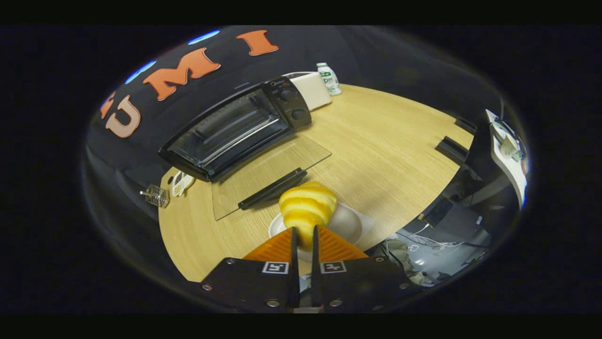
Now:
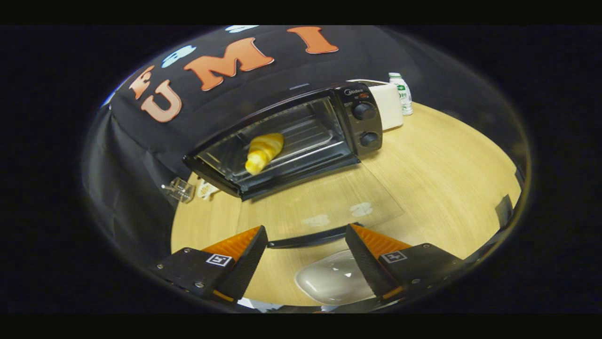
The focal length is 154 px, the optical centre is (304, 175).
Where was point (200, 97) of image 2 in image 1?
[156, 107]
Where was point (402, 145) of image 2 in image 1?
[332, 116]
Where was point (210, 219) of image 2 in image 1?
[188, 210]
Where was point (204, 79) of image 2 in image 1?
[160, 90]
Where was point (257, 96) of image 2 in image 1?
[207, 98]
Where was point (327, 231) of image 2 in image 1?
[280, 180]
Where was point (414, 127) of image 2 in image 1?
[342, 103]
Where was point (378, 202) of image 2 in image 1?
[317, 157]
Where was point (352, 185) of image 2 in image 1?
[295, 150]
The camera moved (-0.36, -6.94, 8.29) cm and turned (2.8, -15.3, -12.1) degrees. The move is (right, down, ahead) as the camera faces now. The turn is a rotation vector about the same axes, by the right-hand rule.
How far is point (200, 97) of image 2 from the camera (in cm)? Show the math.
Match in image 1: (156, 107)
Lens distortion: too large to triangulate
Estimated depth ≈ 57.7 cm
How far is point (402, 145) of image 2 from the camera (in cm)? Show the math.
Match in image 1: (332, 116)
Lens distortion: too large to triangulate
Estimated depth ≈ 32.4 cm
